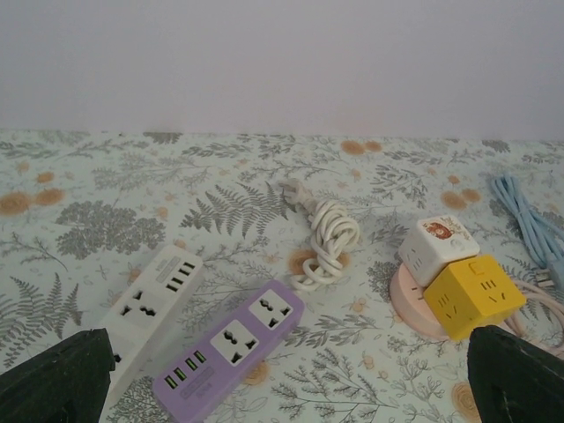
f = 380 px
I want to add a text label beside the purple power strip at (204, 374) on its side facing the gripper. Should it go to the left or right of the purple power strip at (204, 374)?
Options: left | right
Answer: right
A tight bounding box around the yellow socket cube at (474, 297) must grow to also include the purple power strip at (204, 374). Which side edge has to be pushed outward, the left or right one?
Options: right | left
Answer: left
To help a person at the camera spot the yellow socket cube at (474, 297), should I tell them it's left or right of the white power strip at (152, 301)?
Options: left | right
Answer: right
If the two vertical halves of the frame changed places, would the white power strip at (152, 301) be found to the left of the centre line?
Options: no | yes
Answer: no
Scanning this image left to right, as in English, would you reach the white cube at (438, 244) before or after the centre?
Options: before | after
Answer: after
